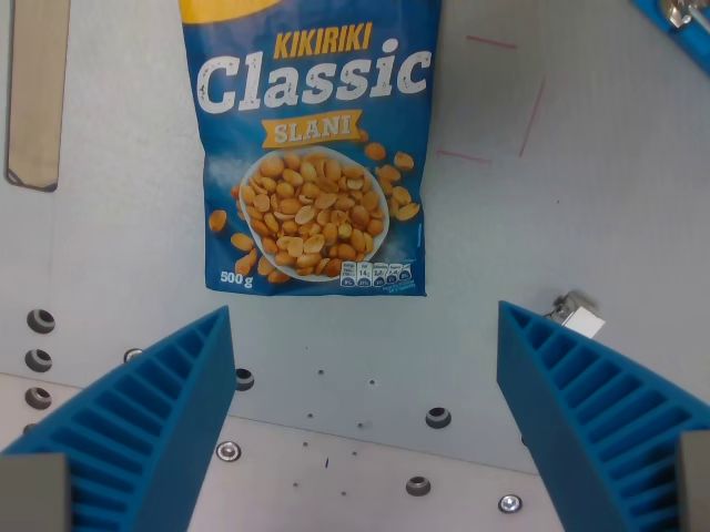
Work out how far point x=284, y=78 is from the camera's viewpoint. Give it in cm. 29.9 centimeters, roughly.
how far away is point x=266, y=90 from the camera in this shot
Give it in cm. Maybe 30.1 centimeters.
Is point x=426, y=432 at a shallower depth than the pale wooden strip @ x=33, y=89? No.
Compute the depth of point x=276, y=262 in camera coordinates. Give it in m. Somewhere near 0.338 meters.
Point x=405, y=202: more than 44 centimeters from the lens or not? No.
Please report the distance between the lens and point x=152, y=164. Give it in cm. The depth is 32.7 centimeters.
